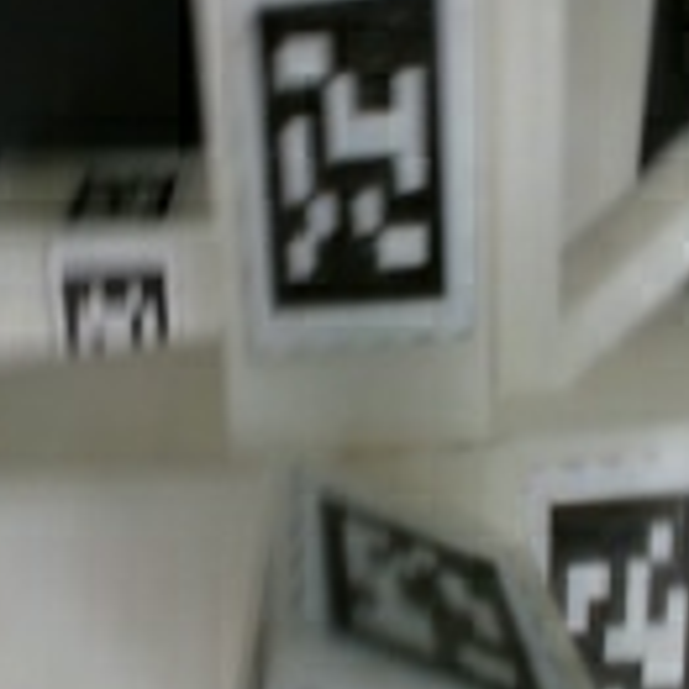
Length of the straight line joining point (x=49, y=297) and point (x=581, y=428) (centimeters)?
About 10.9 centimeters.

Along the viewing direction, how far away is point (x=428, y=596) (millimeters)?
About 80 millimeters.

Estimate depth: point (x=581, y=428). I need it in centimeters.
About 10.0 centimeters.

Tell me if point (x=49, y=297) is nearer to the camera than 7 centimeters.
No.

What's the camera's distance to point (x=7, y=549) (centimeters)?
About 9.7 centimeters.

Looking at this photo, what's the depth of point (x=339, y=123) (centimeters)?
About 9.1 centimeters.

